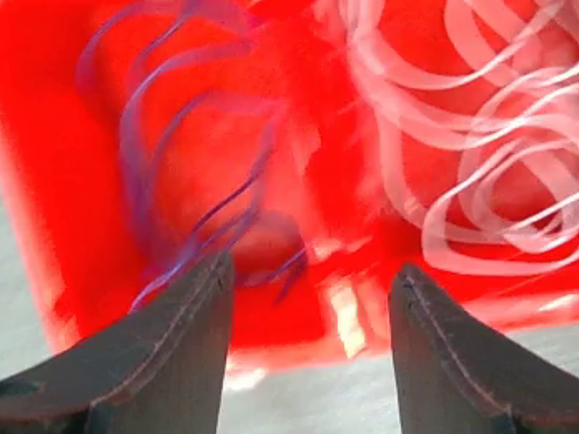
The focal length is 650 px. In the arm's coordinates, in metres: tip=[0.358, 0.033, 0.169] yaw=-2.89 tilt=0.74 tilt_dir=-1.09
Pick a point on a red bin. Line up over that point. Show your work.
Red bin: pixel (17, 178)
Where the gripper would land: (358, 212)
Gap right in the picture ≈ -0.128 m
Gap up in the picture ≈ 0.008 m
Picture right, in the arm's axes = (cos(yaw), sin(yaw)) = (cos(-2.89), sin(-2.89)) = (-0.969, -0.249)
Picture up, in the arm's axes = (-sin(yaw), cos(yaw)) = (0.249, -0.969)
Move = gap right × picture right + gap up × picture up = -0.128 × (-0.969, -0.249) + 0.008 × (0.249, -0.969) = (0.126, 0.024) m
New position = tip + move = (0.358, 0.033) + (0.126, 0.024) = (0.484, 0.057) m
Distance to move = √(0.126² + 0.024²) = 0.128 m
Lined up before the move (within 0.02 m)? 0.128 ≥ 0.02, so no
